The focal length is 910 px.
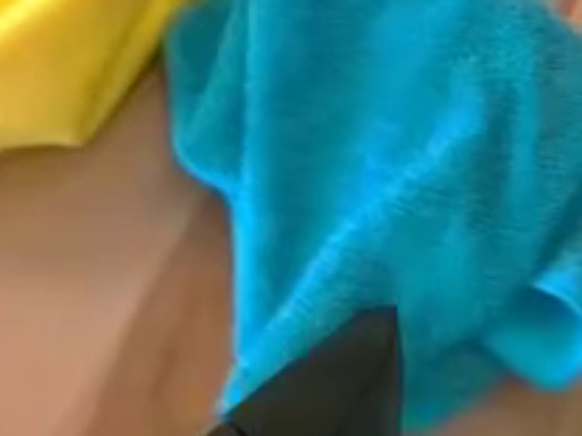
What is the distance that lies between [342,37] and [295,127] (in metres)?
0.036

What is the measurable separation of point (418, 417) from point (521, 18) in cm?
13.9

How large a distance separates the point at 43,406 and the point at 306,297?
0.092 metres

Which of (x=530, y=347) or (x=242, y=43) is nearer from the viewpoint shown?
(x=530, y=347)

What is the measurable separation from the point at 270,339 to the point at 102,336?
0.066 meters

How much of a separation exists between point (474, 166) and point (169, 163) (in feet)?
0.364

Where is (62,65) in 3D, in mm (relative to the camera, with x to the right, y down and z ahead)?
(-71, -49, 305)

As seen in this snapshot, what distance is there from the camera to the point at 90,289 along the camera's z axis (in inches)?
12.45

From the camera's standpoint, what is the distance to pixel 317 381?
8.3cm

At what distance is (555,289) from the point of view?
0.911 feet

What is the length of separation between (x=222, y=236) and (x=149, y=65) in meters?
0.071

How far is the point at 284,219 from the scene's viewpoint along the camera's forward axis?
0.297 metres

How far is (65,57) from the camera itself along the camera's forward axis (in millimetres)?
305

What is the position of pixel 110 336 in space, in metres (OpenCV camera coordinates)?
(-0.057, 0.039, 0.311)

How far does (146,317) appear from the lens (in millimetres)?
313

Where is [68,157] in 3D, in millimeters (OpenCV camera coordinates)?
(-75, -21, 332)

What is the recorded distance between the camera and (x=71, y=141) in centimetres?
31.8

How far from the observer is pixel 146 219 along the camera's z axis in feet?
1.067

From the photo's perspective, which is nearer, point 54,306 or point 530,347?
point 530,347

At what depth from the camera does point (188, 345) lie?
31.0 cm
